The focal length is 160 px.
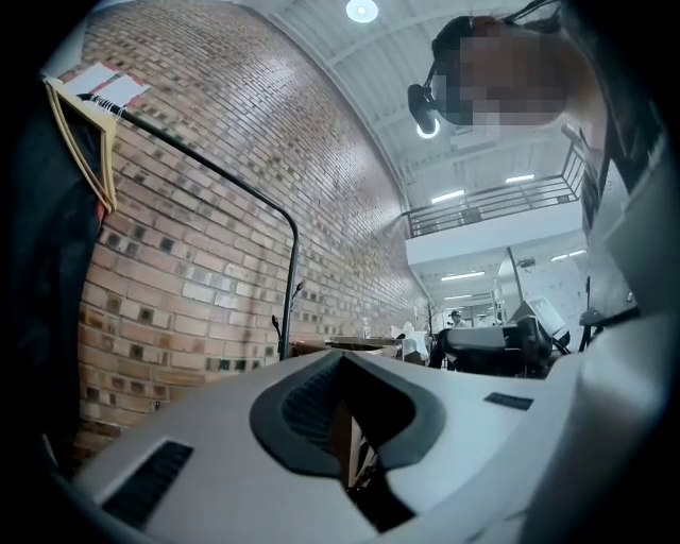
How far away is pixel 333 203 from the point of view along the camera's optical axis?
4.340 feet

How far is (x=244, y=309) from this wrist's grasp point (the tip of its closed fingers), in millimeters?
661

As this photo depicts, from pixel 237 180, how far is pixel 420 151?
5.660m

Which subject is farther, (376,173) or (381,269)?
(376,173)

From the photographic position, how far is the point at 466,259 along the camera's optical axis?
137.74 inches

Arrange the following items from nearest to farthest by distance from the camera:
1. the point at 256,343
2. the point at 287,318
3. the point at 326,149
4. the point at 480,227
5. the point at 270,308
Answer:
the point at 287,318
the point at 256,343
the point at 270,308
the point at 326,149
the point at 480,227

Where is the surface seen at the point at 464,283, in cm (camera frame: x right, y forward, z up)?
(403.7, 451.2, -39.8)

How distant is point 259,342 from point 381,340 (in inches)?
24.29

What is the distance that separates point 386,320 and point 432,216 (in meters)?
3.673

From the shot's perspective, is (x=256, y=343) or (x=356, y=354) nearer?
(x=356, y=354)

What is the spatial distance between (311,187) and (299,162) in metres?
0.217

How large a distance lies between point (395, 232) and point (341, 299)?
2436 mm

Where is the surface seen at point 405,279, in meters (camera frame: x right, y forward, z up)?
(1.317, 3.187, -0.185)

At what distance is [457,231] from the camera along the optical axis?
11.445ft

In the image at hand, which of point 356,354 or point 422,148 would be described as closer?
point 356,354

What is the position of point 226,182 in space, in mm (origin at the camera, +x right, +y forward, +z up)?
(-533, 597, 414)

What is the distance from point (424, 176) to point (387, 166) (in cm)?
146.7

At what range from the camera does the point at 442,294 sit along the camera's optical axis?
17.292 feet

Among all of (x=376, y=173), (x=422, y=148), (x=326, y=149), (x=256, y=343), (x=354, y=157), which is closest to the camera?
(x=256, y=343)

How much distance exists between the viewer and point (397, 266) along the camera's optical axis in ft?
9.284

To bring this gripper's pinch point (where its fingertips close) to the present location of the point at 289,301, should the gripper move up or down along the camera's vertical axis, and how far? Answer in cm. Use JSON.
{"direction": "down", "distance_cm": 5.1}

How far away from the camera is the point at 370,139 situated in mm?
3232

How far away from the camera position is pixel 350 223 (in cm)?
152.3

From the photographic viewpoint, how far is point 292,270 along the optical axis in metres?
0.575

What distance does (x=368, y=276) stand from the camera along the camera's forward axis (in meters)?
1.673

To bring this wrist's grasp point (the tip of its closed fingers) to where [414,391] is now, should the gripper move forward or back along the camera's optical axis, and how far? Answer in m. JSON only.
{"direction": "back", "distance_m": 0.051}

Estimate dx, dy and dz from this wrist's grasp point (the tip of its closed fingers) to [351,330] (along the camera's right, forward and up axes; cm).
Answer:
(6.9, 113.6, -43.0)
